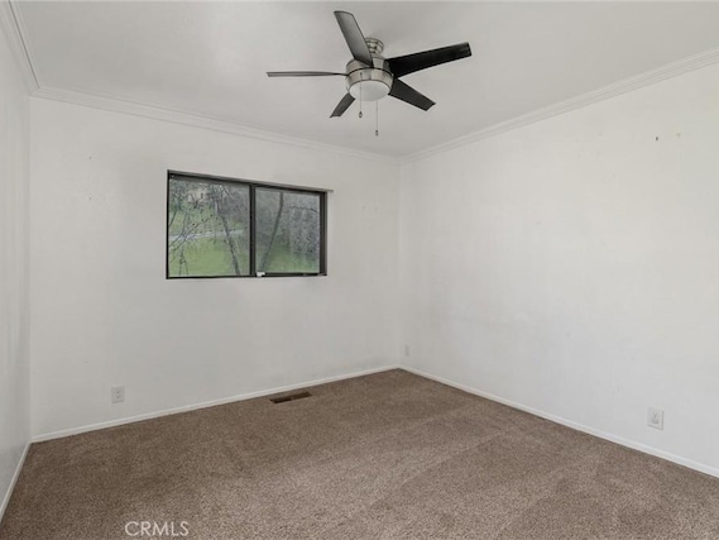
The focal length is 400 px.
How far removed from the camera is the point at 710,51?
2.26m

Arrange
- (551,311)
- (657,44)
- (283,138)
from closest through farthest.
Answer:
1. (657,44)
2. (551,311)
3. (283,138)

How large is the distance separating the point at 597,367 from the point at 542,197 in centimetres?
135

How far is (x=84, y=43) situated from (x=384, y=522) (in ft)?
9.68

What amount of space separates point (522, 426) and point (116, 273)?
3.24 metres

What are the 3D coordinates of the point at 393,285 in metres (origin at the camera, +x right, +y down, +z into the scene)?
(0.40, 0.17, 4.64)

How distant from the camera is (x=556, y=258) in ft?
10.3

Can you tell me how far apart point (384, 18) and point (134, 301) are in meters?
2.61

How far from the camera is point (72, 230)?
283 cm

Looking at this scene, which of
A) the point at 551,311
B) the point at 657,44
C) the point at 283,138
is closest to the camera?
the point at 657,44

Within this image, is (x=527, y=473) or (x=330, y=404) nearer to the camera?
(x=527, y=473)

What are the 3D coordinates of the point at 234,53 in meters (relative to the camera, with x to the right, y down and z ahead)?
(-0.71, -1.23, 2.29)

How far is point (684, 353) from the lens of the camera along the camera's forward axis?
246cm

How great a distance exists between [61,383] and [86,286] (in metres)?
0.69

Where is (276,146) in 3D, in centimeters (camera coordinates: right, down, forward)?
(-78, -116, 374)

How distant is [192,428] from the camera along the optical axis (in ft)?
9.71

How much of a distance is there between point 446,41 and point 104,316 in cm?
294

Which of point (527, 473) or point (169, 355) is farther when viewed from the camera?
point (169, 355)

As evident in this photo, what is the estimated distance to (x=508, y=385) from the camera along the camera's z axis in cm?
347

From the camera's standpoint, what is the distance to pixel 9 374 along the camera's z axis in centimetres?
212

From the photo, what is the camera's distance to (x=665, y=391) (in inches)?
99.7

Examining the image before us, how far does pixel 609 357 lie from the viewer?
2.80 metres
